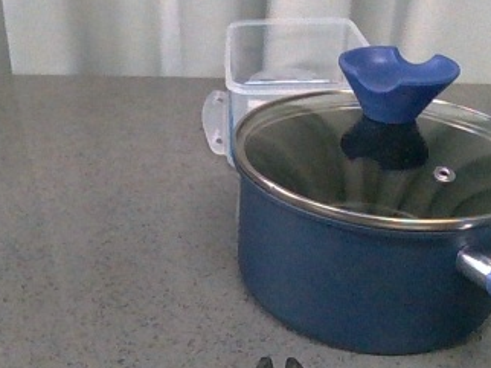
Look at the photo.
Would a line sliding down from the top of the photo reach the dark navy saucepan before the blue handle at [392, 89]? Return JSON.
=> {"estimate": "no"}
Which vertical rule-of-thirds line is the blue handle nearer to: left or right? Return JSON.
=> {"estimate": "right"}
